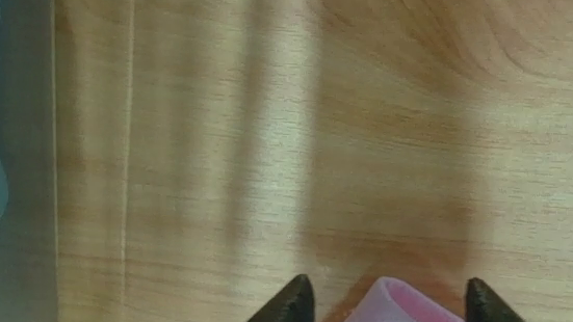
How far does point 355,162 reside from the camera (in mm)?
149

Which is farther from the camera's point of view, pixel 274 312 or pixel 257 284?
pixel 257 284

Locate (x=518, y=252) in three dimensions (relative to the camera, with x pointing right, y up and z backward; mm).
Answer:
(53, -21, -149)

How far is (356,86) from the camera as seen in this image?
143mm

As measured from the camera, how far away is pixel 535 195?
144mm

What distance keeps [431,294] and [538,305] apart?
0.03m

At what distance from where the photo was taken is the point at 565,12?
0.426 ft

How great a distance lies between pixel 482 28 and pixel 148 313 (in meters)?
0.10

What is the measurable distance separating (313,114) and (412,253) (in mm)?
40

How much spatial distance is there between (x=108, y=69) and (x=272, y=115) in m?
0.04

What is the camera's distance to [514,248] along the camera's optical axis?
14.9 cm

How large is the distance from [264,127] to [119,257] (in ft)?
0.16

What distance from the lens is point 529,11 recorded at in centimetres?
13.1

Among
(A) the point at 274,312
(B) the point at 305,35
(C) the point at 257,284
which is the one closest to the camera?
(A) the point at 274,312

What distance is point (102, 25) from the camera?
0.15 m

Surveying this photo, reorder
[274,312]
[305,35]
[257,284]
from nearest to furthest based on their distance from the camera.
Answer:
1. [274,312]
2. [305,35]
3. [257,284]

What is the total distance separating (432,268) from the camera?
15.4 centimetres

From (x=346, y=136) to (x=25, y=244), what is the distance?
0.08m

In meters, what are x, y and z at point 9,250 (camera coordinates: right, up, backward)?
(-0.064, -0.021, -0.168)

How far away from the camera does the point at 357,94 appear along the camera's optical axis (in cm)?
14.3

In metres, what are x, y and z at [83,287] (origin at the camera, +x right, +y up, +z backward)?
(-0.049, -0.031, -0.173)

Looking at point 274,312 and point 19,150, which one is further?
point 19,150

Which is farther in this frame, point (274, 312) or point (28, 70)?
point (28, 70)
